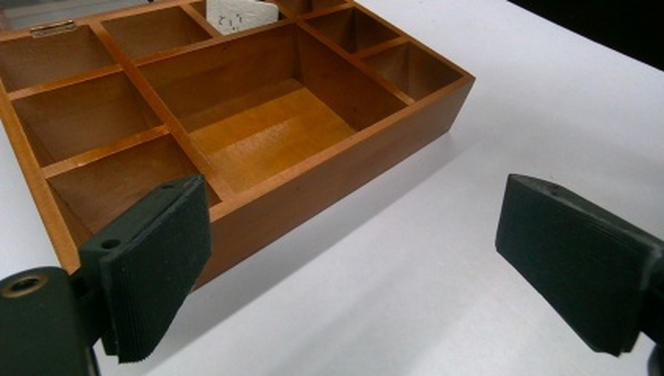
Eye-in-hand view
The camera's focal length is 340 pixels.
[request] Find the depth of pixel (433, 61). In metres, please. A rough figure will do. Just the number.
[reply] 0.26
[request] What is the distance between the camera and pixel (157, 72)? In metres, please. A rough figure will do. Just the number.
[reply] 0.22
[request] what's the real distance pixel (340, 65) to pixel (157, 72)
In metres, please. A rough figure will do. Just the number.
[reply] 0.12
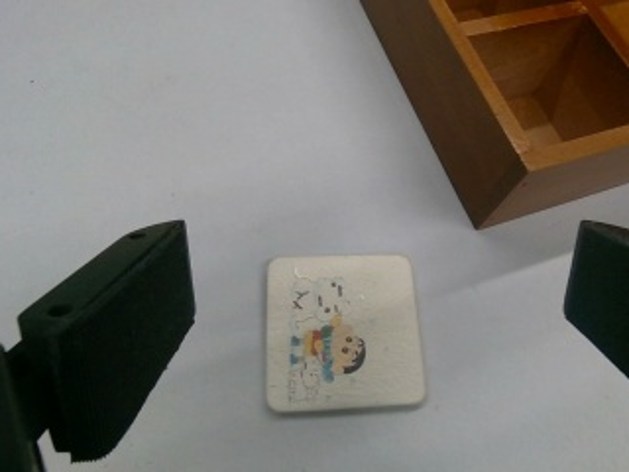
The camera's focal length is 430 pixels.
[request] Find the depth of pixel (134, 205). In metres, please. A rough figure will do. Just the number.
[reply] 0.19
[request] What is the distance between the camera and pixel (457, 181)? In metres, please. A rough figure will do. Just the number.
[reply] 0.18
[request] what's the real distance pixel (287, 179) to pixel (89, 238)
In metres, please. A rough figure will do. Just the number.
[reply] 0.08
